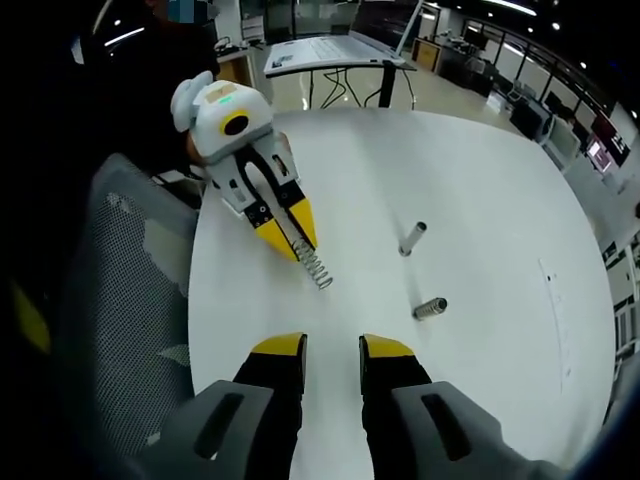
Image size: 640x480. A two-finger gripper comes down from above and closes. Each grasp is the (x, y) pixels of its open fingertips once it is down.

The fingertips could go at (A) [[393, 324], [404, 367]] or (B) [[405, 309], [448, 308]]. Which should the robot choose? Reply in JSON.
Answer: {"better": "B", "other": "misses"}

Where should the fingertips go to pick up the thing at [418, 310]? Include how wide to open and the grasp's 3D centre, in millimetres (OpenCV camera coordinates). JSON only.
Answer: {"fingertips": [[425, 293], [431, 325]], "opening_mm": 35, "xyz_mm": [102, 67, 192]}

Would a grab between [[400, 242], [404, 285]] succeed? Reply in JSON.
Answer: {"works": false, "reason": "finger_hits_object"}

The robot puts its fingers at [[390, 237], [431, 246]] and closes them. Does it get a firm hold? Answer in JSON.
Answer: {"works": true}

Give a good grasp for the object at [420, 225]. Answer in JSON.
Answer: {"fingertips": [[409, 230], [415, 253]]}

